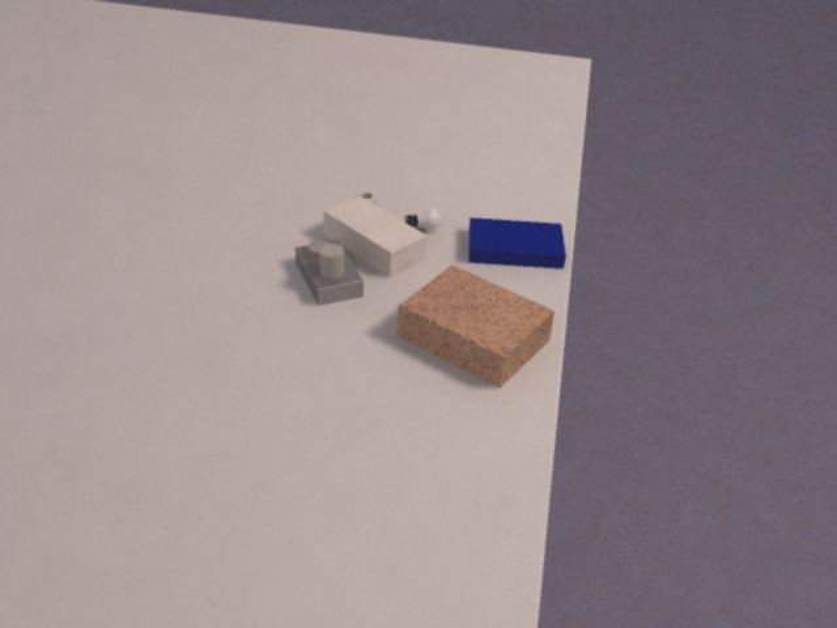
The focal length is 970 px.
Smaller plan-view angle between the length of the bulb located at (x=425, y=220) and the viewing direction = 76°
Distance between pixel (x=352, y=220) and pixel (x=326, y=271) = 82mm
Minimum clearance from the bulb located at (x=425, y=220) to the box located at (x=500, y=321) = 99mm
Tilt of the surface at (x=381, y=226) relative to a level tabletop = 0°
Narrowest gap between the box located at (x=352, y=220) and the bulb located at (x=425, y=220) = 18mm
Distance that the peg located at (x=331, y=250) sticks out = 23mm
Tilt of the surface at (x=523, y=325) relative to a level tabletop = 0°
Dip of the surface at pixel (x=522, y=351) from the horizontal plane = 89°
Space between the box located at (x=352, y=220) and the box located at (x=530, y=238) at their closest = 40mm
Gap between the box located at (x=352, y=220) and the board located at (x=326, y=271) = 11mm
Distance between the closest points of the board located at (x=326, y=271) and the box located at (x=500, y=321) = 56mm
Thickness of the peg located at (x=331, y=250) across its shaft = 21mm
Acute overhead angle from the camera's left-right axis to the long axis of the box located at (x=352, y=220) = 45°
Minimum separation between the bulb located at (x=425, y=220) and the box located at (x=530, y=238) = 28mm
